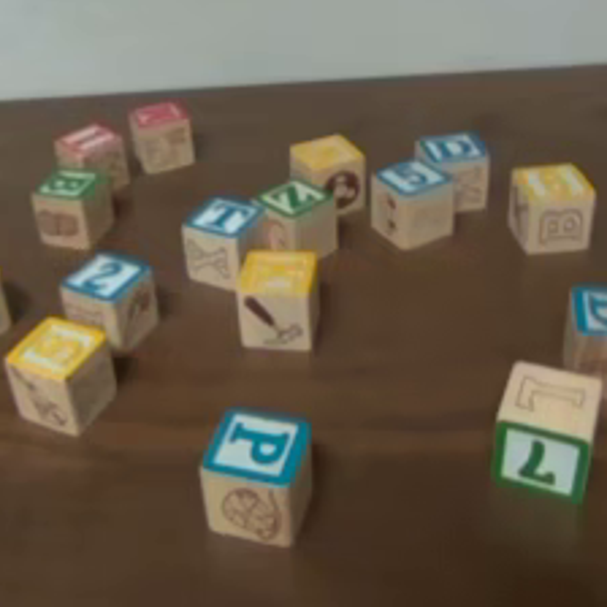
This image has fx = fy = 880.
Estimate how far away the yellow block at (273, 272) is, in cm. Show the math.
Physical span ≈ 3.1 cm
Opposite edges: (242, 272), (315, 272)
Apparent span = 315 − 242 = 73 px
Depth = focal length × physical span ÷ apparent span = 880 × 3.1 ÷ 73 = 37.4 cm
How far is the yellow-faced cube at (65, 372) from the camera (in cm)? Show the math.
Physical span ≈ 4.7 cm
Opposite edges: (23, 415), (105, 333)
Apparent span = √((105 − 23)² + (415 − 333)²) = 116 px
Depth = focal length × physical span ÷ apparent span = 880 × 4.7 ÷ 116 = 35.7 cm
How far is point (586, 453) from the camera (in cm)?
28.2
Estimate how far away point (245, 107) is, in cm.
59.3
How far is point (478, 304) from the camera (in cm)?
38.9
